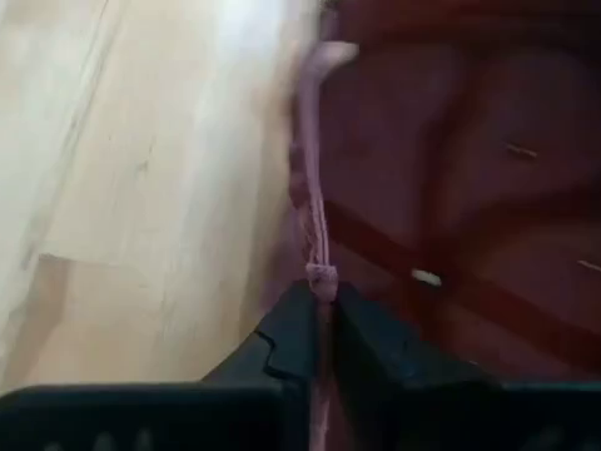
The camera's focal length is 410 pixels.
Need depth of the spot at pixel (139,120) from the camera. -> From where the picture was taken, the spot at pixel (139,120) is about 173 millimetres away.
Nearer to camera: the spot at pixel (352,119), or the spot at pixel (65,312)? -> The spot at pixel (352,119) and the spot at pixel (65,312) differ in depth, and the closer of them is the spot at pixel (65,312).
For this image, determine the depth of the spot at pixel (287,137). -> The spot at pixel (287,137) sits 200 millimetres from the camera.
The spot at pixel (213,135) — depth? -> The estimated depth of the spot at pixel (213,135) from the camera is 185 millimetres.
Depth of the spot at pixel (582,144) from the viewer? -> From where the picture was taken, the spot at pixel (582,144) is about 208 millimetres away.
